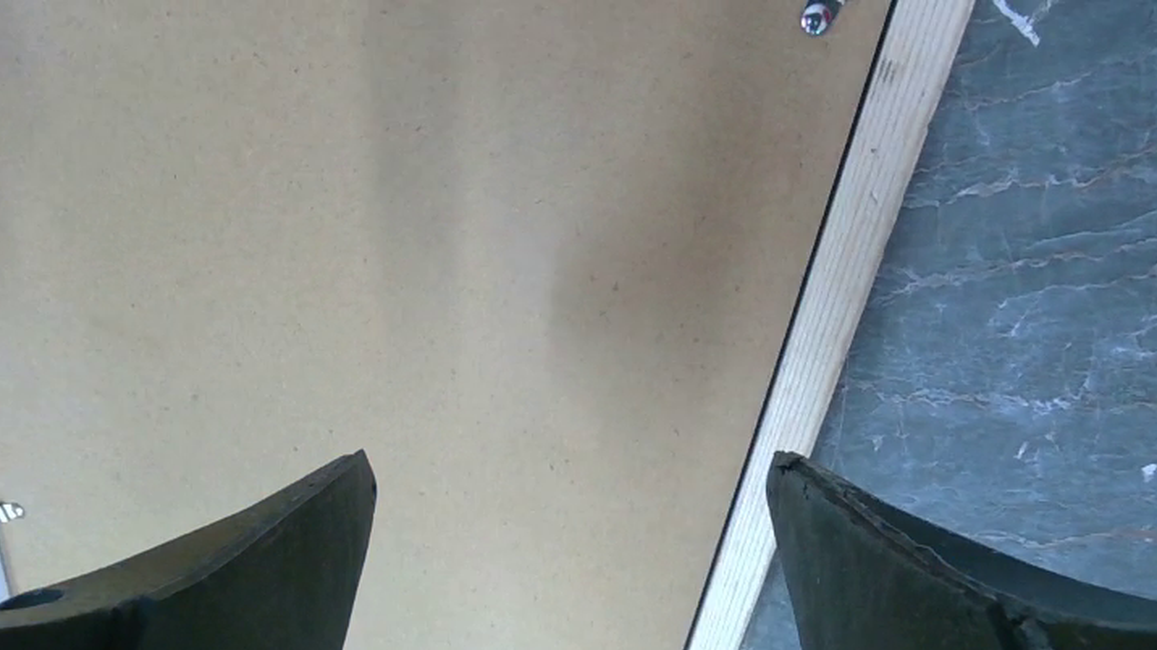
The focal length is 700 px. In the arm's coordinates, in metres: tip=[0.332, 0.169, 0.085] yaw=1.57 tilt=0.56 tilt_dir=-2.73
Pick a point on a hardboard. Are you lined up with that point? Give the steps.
Hardboard: pixel (411, 230)
Where the gripper would land: (631, 357)
Offset right in the image ≈ -0.071 m
Offset up in the image ≈ 0.037 m
Image right, in the arm's axes = (cos(yaw), sin(yaw)) = (cos(1.57), sin(1.57)) = (0.001, 1.000)
Image up, in the arm's axes = (-sin(yaw), cos(yaw)) = (-1.000, 0.001)
Move = offset right × image right + offset up × image up = -0.071 × (0.001, 1.000) + 0.037 × (-1.000, 0.001) = (-0.037, -0.071) m
New position = tip + move = (0.332, 0.169) + (-0.037, -0.071) = (0.295, 0.098) m
Length of the move = √((-0.037)² + (-0.071)²) = 0.080 m
Lined up (within 0.02 m)? 0.080 ≥ 0.02, so no
